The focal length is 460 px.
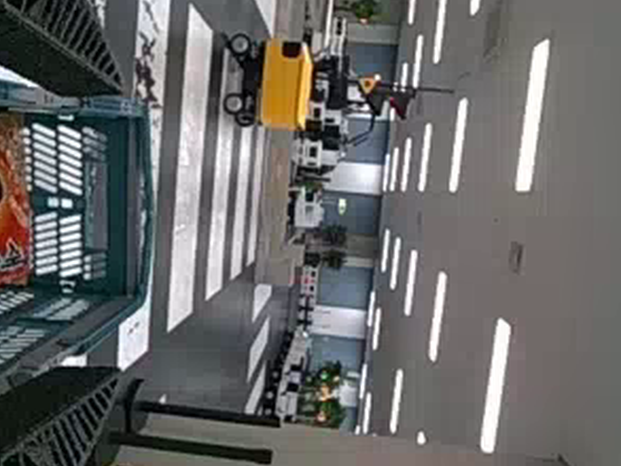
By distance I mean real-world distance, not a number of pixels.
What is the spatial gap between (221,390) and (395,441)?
2765mm

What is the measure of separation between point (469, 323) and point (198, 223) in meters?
3.186

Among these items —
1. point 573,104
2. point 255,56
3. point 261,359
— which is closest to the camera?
point 573,104

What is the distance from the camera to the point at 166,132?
2830 millimetres

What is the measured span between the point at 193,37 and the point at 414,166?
7.122 m

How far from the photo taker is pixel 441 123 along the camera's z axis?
24.842ft

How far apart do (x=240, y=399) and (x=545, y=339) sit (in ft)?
14.530

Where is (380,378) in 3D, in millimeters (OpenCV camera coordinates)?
(1665, 3479, 11052)

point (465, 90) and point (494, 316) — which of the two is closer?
point (494, 316)

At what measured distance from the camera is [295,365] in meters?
10.554

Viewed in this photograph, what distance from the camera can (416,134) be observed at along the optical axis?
9624 millimetres

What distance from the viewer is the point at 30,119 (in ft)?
1.433

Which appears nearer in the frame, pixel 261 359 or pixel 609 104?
pixel 609 104

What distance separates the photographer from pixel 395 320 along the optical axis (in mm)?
10051

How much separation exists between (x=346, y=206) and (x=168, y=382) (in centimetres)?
1135.4

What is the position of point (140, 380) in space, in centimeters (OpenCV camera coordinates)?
(-104.3, 90.8, 279.1)

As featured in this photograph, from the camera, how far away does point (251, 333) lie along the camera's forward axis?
684.0 cm

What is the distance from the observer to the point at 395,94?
6.151 meters

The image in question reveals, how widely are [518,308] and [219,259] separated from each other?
8.945ft

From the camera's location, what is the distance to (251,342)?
6918mm

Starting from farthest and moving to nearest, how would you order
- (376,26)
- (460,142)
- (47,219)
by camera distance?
(376,26) > (460,142) > (47,219)

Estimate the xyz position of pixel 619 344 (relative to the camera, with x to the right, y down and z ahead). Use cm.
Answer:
(168.4, 60.7, 253.5)

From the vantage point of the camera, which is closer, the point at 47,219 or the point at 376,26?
the point at 47,219
